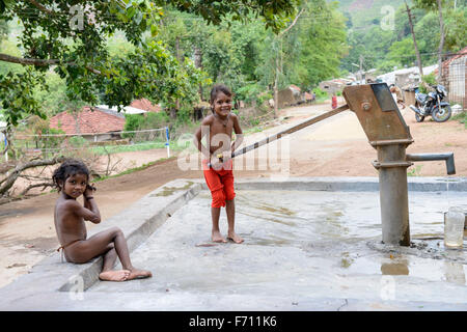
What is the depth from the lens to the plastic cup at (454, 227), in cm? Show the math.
Opposite edges: (454, 206), (454, 248)
Physical span across the line of sight ≈ 30.4 cm
Apparent span = 248 - 206 = 42 px
Focal length ≈ 470 px
Distance = focal length * physical span / apparent span = 470 * 30.4 / 42 = 340.2 cm
